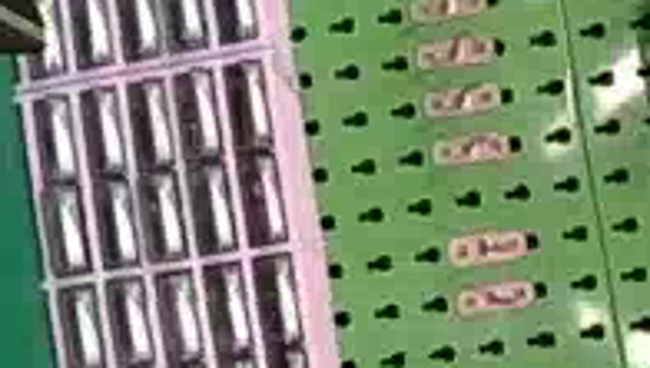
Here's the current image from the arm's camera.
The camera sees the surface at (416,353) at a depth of 71.3cm.
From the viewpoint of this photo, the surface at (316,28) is 75.6cm away.
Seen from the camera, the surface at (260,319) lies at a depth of 58.2cm.
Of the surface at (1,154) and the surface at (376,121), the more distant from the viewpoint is the surface at (376,121).
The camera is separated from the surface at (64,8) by 62.5cm.
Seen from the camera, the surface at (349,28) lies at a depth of 76.5cm.
